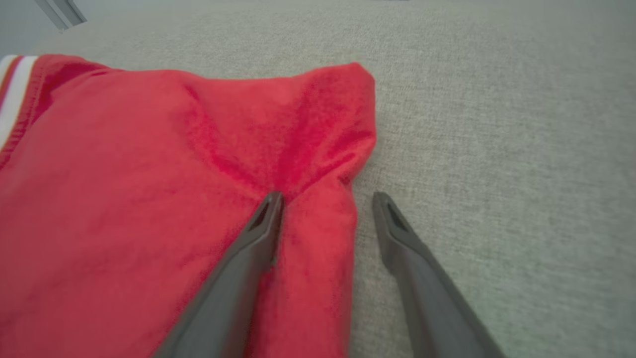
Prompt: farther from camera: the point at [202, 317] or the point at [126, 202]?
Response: The point at [126, 202]

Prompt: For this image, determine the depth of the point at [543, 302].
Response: 7.3 centimetres

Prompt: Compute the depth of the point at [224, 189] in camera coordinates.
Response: 10.6 centimetres

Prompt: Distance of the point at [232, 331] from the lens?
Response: 6.3 centimetres

